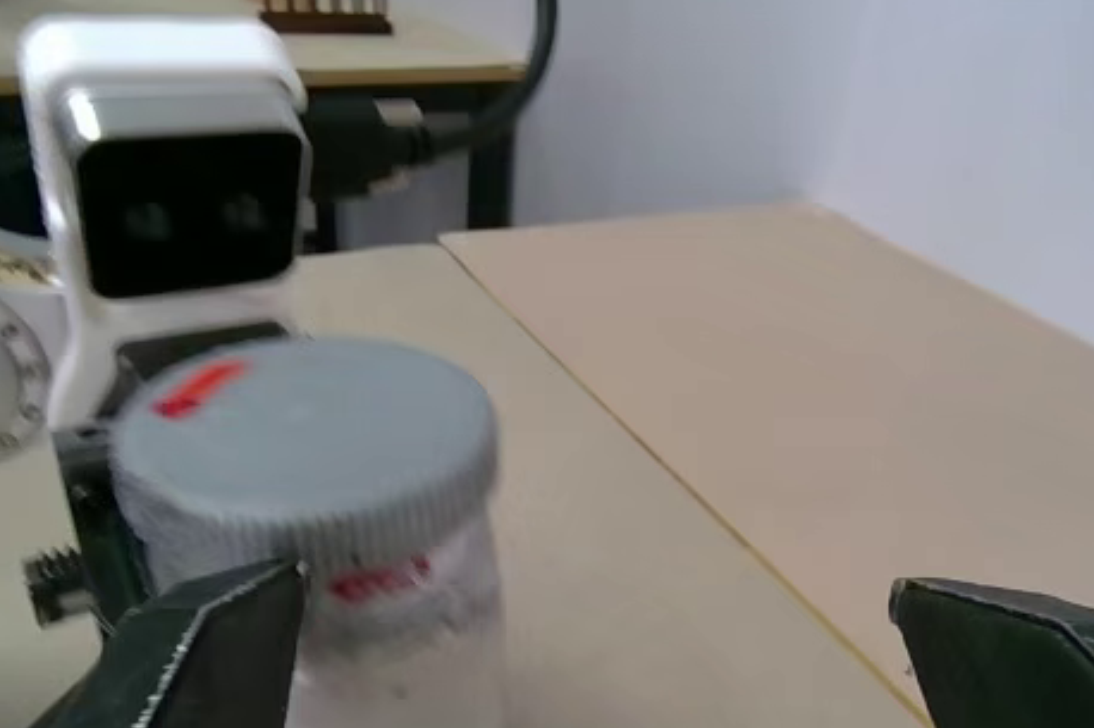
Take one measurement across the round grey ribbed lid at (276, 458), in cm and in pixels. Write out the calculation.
Actual size ≈ 4.9 cm
Edges: (113, 473), (496, 438)
Apparent size = √((496 − 113)² + (473 − 438)²) = 385 px
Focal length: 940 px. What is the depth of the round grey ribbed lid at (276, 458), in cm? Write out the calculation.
Depth = focal length × actual size ÷ apparent size = 940 × 4.9 ÷ 385 = 12.0 cm
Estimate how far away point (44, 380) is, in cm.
25.1
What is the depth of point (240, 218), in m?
0.180
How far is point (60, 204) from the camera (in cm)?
16.8
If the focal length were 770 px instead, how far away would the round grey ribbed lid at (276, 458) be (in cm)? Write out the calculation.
Depth = focal length × actual size ÷ apparent size = 770 × 4.9 ÷ 385 = 9.8 cm
